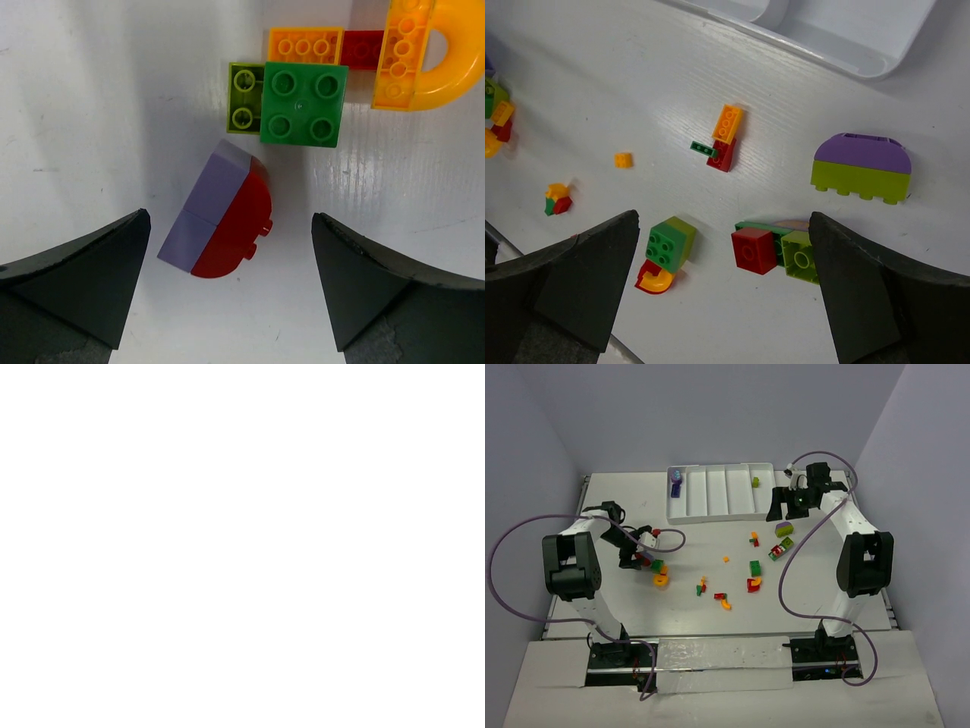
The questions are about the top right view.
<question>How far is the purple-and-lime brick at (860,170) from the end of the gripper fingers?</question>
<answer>Distance is 112mm.</answer>
